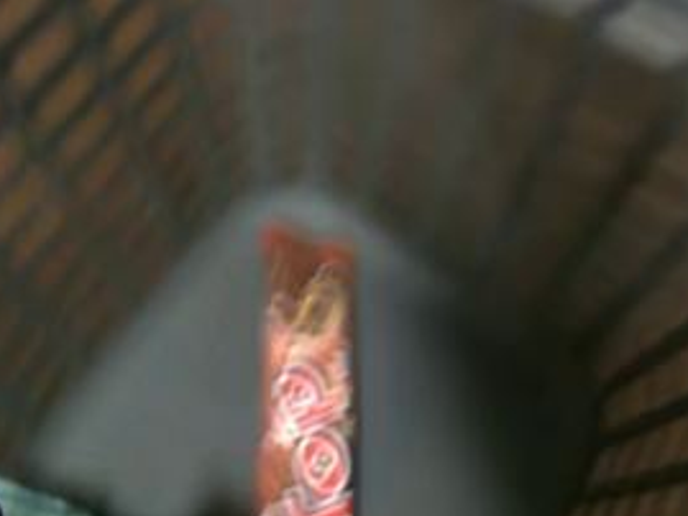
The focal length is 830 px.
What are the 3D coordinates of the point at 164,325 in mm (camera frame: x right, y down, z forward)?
(-89, 34, 424)

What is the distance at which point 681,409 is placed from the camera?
323 mm

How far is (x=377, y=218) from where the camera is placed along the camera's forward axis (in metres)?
0.451

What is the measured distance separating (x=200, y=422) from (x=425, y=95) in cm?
19.1

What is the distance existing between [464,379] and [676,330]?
11.6 centimetres

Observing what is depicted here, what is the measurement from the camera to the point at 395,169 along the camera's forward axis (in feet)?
1.322

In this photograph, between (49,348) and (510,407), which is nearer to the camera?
(49,348)

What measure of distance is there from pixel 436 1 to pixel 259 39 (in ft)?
0.290

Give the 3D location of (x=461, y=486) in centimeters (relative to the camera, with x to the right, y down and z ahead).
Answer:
(5.7, 11.0, 39.8)

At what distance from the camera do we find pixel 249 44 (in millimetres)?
357

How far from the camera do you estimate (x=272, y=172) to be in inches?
17.48

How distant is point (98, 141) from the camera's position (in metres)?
0.320

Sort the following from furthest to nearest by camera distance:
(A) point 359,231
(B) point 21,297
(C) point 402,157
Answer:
(A) point 359,231 > (C) point 402,157 > (B) point 21,297

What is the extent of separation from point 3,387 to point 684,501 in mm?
269

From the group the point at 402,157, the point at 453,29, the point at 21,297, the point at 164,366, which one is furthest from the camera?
the point at 164,366

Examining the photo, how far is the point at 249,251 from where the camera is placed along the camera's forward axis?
0.446 meters

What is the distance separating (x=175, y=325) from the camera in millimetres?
425

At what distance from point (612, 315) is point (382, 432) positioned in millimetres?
125

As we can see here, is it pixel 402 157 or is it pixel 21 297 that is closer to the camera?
pixel 21 297

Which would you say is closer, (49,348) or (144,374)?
(49,348)

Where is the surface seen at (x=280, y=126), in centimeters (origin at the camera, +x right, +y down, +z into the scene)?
(-3.0, -6.4, 40.8)

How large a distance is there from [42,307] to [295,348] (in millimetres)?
123

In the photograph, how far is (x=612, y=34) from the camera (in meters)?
0.270
